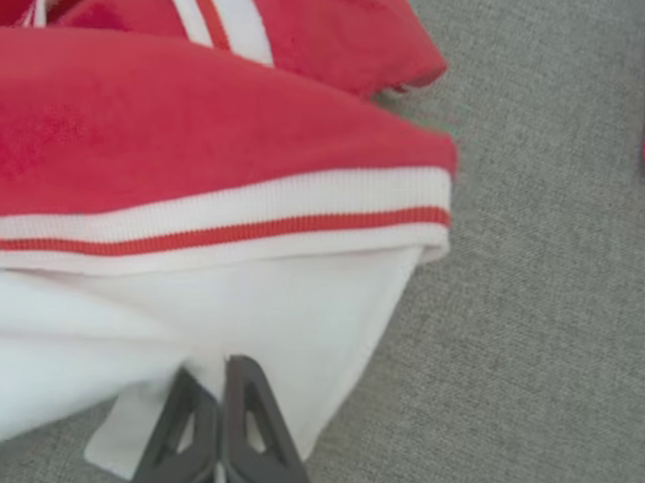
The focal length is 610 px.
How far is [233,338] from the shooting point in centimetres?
11.9

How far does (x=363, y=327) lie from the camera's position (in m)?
0.123

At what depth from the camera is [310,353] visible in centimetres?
12.1

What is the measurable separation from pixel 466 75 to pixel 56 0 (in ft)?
0.379

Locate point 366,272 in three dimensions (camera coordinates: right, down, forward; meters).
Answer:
(0.009, 0.007, 0.125)

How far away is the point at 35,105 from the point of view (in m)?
0.122

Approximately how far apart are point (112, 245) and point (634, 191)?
145 mm

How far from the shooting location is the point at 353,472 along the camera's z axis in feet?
0.472

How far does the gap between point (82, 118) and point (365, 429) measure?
0.097 meters

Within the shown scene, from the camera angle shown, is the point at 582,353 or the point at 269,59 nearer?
the point at 269,59

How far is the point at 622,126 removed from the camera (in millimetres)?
193

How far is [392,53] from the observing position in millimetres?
148

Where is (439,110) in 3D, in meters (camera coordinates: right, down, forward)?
(0.033, -0.037, 0.184)

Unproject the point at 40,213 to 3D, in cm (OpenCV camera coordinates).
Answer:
(-6.0, -0.6, 12.3)

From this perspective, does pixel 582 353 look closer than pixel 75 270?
No

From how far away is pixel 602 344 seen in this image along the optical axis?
165 mm

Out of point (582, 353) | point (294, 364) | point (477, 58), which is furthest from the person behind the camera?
point (477, 58)

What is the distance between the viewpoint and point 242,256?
0.410 ft

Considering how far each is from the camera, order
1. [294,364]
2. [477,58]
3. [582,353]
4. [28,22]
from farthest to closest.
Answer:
[477,58] > [582,353] > [28,22] > [294,364]

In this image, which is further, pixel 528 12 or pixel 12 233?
pixel 528 12

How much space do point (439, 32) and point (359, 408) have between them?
11.6cm

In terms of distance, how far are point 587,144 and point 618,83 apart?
2.6cm

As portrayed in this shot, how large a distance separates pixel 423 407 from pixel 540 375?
0.032 m
